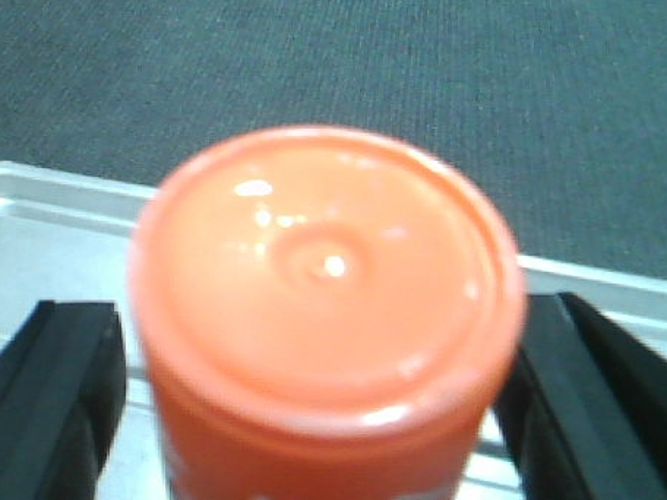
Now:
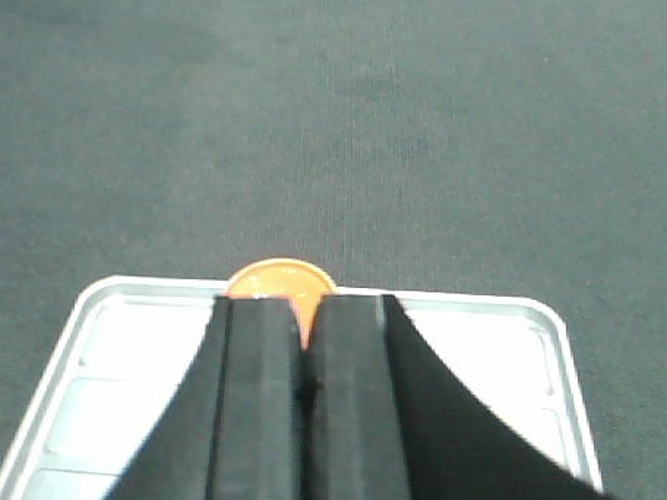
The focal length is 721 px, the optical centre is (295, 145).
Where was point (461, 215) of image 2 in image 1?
[648, 141]
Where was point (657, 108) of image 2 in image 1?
out of view
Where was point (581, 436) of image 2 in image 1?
out of view
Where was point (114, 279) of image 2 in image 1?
[1, 168]
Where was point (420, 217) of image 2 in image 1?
[573, 135]
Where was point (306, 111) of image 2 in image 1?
out of view
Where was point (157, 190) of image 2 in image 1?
[121, 41]
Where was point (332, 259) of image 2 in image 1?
hidden
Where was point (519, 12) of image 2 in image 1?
out of view
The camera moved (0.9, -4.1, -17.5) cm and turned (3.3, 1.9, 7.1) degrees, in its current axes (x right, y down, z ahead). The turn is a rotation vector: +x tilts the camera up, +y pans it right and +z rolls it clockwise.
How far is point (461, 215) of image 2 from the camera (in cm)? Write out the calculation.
Match in image 1: (648, 141)
Lens distortion: small
Corrected for the turn = (648, 141) rotated by (-3.3, -1.9, -7.1) degrees = (618, 141)
Parallax in x = 618 - 461 = 157 px
Pixels from centre = 618 - 295 = 323 px
Depth = (focal length * move right - pixels from centre * move ahead) / parallax = (721 * 0.9 - 323 * (-17.5)) / 157 = (648.9 - (-5652.5)) / 157 = 6301.4 / 157 = 40.1 cm
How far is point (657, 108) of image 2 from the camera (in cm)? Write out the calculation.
Match in image 1: out of view, so can't triangulate
Estimated depth ≈ 47.6 cm
